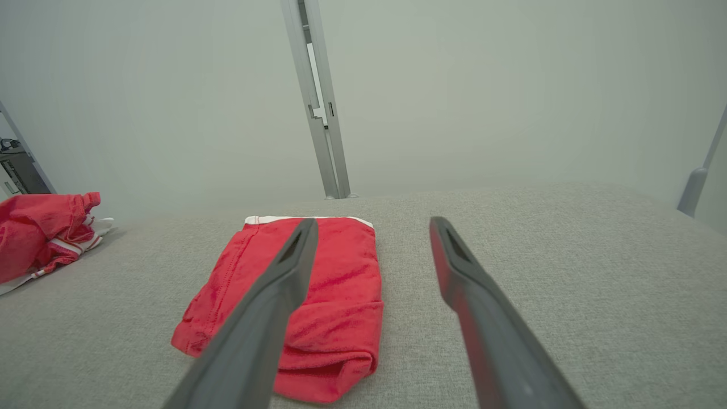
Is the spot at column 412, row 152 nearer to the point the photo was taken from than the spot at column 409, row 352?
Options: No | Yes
No
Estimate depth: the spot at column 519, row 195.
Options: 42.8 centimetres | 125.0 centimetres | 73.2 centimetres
42.8 centimetres
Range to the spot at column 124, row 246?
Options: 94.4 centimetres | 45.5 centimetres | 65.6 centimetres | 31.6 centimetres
45.5 centimetres
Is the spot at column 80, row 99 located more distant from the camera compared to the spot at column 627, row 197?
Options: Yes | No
Yes
